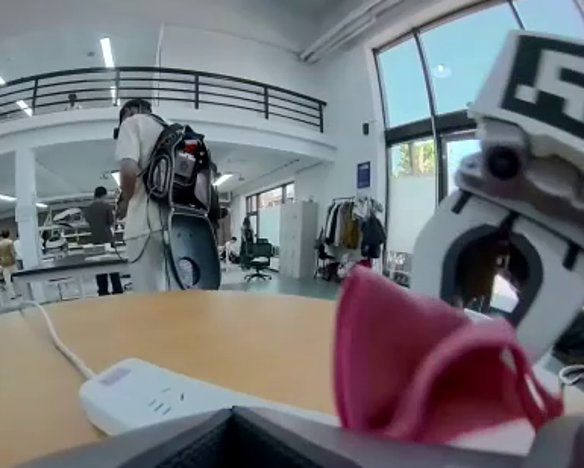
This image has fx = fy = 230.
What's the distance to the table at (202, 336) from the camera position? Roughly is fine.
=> 1 ft
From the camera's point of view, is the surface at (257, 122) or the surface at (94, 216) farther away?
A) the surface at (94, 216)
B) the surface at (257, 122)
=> B
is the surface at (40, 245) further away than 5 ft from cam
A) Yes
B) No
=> A
